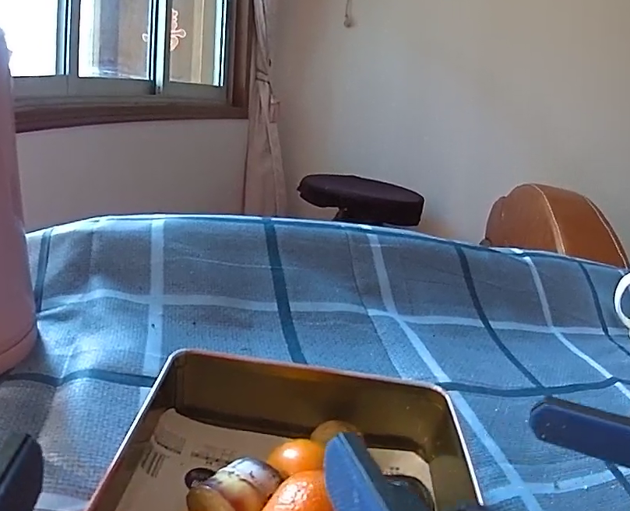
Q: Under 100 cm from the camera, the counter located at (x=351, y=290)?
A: yes
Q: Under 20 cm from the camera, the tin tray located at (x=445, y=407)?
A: no
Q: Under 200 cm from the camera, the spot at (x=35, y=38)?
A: yes
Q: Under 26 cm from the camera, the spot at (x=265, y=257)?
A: no
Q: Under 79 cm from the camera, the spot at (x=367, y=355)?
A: yes
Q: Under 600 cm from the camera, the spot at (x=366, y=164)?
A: yes
